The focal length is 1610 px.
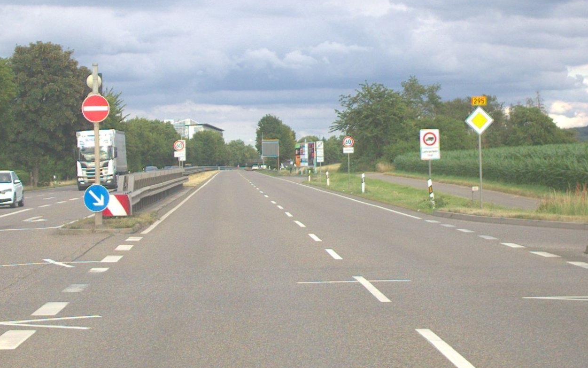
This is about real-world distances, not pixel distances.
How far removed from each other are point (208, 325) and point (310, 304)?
272cm

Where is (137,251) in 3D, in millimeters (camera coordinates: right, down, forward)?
(-2648, 1141, 27228)

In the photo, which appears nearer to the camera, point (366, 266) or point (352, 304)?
point (352, 304)

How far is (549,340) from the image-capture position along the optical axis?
1403 centimetres

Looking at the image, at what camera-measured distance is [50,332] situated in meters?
14.6

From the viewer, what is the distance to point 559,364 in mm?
12346

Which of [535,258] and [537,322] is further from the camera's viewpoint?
[535,258]

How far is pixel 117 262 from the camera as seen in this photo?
81.6 feet

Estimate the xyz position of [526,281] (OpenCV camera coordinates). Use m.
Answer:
(3.01, 1.26, 20.95)

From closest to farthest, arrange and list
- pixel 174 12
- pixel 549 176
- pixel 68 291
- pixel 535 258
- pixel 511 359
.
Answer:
1. pixel 511 359
2. pixel 68 291
3. pixel 535 258
4. pixel 174 12
5. pixel 549 176

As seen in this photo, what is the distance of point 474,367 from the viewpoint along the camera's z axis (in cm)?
1198

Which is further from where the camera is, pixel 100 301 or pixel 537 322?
pixel 100 301

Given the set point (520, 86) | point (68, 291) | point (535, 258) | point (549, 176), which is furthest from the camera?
point (549, 176)

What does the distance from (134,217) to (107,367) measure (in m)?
24.9

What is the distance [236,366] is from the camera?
12078 mm

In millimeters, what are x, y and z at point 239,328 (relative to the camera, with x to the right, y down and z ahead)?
(-513, 1350, 15097)

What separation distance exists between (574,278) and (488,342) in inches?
327

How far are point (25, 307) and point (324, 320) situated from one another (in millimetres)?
3448

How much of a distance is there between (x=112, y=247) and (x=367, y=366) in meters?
16.4

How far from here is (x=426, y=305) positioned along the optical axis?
17.3m

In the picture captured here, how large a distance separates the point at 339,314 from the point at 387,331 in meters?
1.69

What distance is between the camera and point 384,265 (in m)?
24.2

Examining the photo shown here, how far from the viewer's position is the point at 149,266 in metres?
23.8
